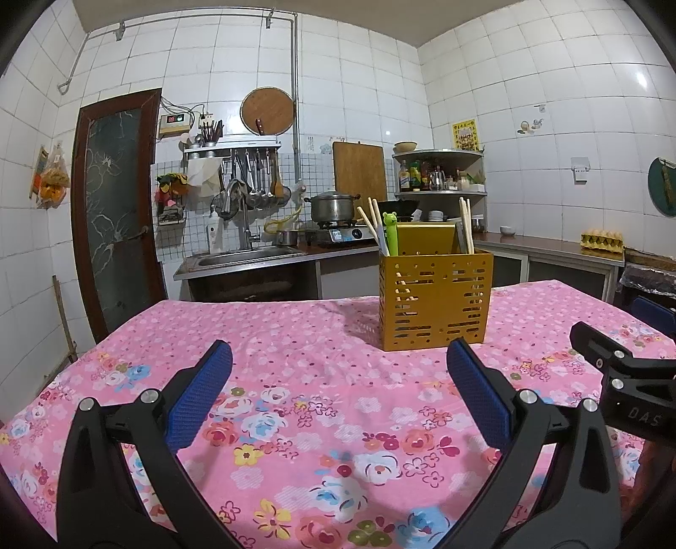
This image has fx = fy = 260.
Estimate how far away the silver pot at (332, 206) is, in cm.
143.9
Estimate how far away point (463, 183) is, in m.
1.755
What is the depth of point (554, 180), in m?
1.239
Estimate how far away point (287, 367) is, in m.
0.303
